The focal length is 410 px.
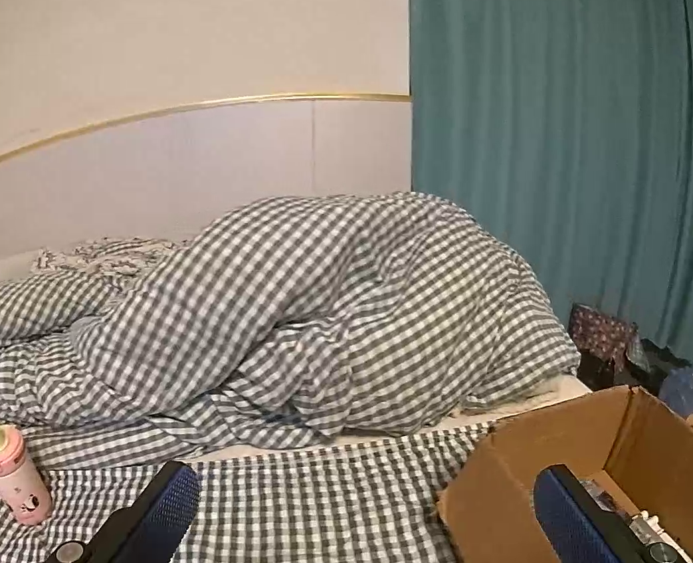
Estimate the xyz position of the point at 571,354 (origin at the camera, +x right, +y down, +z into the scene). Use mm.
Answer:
(396, 117, 636)

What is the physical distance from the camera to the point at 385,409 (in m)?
0.553

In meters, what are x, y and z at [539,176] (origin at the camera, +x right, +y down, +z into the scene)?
(0.820, -0.482, 1.599)

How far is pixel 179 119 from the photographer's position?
1220 millimetres

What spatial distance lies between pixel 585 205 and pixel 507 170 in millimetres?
491

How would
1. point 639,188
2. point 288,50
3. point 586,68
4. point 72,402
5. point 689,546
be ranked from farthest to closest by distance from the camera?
point 639,188 > point 586,68 > point 288,50 > point 72,402 > point 689,546

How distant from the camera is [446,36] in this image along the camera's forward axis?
1.315 meters

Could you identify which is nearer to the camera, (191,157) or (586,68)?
(191,157)

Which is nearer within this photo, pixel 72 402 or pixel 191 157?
pixel 72 402

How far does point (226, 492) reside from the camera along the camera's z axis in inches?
19.68

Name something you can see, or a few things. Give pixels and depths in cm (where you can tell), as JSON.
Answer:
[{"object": "box", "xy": [514, 533], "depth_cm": 28.6}, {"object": "pink baby bottle", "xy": [16, 480]}, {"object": "heaped checked duvet", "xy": [275, 313], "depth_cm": 54.0}]

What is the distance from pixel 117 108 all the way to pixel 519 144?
4.983 ft

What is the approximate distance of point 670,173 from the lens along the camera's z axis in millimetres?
1652

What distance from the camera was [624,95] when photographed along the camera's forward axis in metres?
1.497

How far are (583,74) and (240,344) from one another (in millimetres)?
1824

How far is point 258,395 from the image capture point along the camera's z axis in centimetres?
57.2

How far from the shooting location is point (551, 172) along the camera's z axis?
1599 millimetres

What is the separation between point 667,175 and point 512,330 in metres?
1.903
